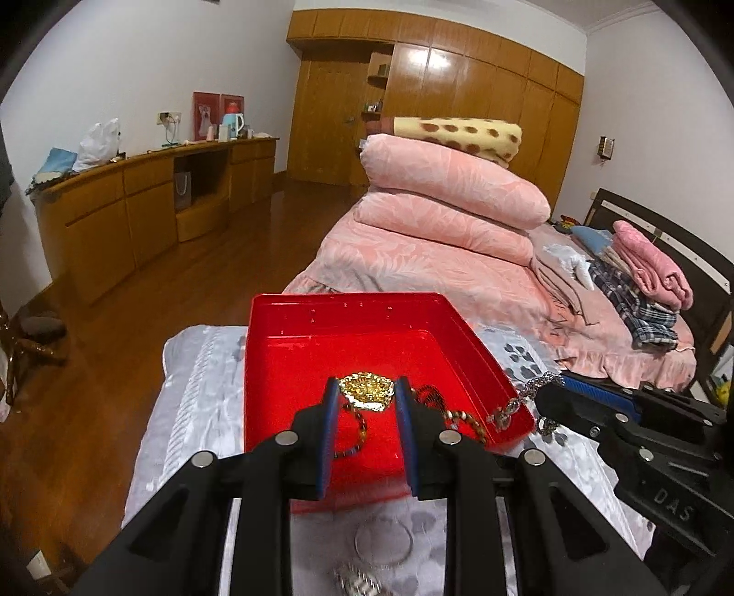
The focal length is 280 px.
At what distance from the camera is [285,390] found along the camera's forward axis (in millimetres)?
291

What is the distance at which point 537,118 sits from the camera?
7.255 ft

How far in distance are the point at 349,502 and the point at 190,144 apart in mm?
2030

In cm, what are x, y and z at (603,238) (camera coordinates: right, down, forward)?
(166.1, -52.0, 140.6)

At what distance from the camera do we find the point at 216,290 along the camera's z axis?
1208 mm

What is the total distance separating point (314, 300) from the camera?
33.2 cm

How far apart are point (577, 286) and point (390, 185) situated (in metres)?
0.74

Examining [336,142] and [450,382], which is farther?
[336,142]

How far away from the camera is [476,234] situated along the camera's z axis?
0.84 metres

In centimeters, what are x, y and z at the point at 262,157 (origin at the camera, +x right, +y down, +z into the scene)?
(-92.4, -136.7, 209.9)

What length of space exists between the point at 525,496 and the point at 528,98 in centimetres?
367.5

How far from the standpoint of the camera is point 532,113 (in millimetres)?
2195

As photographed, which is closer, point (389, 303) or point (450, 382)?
point (450, 382)

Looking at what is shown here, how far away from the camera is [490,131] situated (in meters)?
0.71

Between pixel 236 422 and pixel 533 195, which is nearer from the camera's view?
pixel 236 422

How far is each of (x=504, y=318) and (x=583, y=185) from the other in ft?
9.14

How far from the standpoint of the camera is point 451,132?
73.1 cm

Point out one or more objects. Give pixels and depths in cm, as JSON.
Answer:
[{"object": "bedspread", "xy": [192, 389], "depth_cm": 25.5}, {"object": "gold brooch", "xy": [367, 389], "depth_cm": 12.7}, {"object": "red tin", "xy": [362, 339], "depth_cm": 37.8}]
